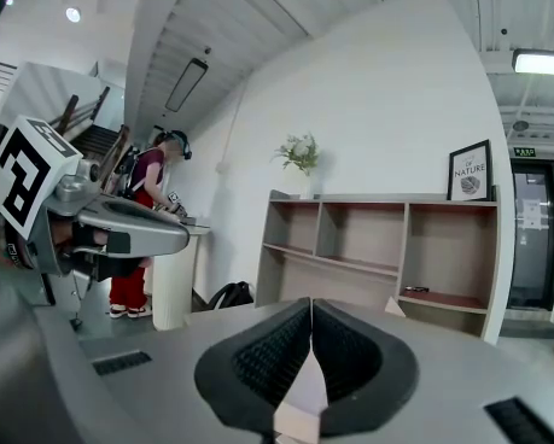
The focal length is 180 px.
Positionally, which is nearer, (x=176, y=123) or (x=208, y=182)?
(x=208, y=182)

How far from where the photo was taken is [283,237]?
989 mm

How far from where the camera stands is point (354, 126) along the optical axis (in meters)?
0.779

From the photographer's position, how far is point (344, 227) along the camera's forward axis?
75.3 centimetres

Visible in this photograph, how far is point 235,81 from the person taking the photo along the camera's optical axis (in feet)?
6.834

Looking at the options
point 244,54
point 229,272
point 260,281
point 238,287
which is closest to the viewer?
point 260,281

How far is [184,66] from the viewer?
182.6 centimetres

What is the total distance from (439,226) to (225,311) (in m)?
0.952

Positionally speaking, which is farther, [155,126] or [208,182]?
[155,126]

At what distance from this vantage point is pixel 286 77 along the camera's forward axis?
1.289 m

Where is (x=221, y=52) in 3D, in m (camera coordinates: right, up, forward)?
(-0.721, 1.906, 1.609)

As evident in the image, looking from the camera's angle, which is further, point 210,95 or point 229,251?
point 210,95

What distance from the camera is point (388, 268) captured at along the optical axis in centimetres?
51.9

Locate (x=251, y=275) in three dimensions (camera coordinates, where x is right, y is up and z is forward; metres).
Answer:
(-0.168, -0.347, 1.179)

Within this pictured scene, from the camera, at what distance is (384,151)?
2.152ft

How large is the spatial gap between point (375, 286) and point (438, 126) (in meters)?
0.693

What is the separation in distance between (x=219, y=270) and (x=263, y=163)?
0.936 meters

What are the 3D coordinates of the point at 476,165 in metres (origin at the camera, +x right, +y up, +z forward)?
(0.611, 0.169, 0.348)

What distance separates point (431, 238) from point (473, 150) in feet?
1.115

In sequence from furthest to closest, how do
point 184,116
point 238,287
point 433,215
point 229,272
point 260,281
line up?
point 184,116 → point 229,272 → point 238,287 → point 260,281 → point 433,215

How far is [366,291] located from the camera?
63.3 cm

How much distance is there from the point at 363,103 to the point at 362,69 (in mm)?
278

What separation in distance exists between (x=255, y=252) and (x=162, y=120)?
3.630 meters
